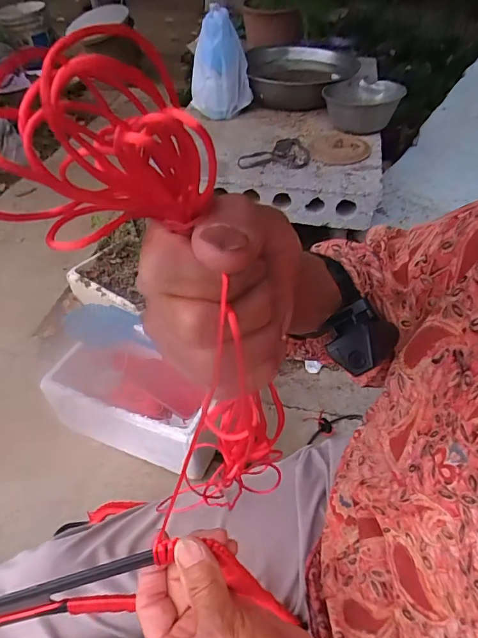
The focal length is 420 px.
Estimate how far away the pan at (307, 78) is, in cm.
104.0
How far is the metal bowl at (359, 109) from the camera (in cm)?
92.3
